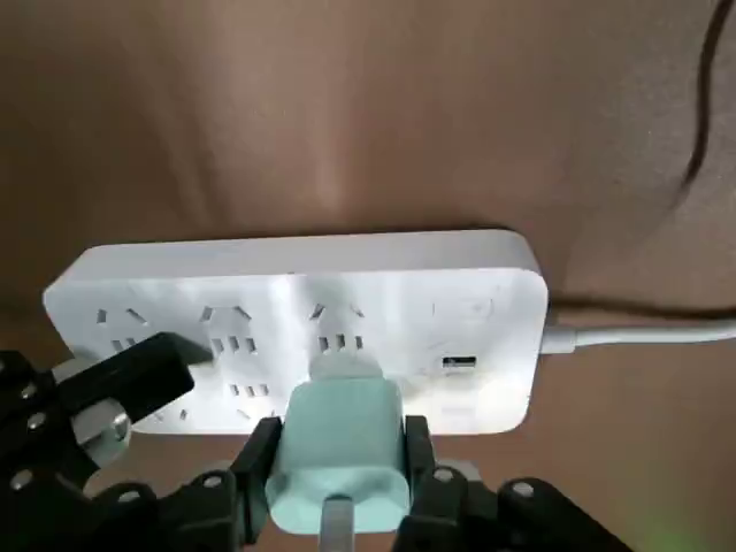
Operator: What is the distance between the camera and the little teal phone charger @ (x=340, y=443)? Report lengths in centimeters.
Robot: 13.1
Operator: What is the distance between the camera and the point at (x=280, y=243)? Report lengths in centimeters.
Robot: 16.6
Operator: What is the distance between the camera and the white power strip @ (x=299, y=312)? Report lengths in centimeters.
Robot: 15.7
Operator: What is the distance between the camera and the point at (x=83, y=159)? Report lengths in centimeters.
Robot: 15.7
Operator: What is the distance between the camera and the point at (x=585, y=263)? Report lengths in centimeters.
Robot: 17.5
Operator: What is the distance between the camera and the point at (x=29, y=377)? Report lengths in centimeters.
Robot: 14.8
